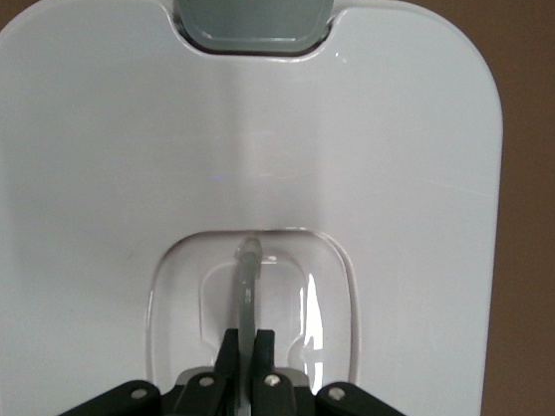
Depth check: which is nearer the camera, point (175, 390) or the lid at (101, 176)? point (175, 390)
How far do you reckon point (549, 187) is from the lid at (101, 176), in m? about 0.373 m
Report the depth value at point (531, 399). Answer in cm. about 37.2 cm
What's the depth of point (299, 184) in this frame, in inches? about 6.6 in
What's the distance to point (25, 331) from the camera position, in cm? about 16.7 cm
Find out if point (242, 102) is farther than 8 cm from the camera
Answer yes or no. yes
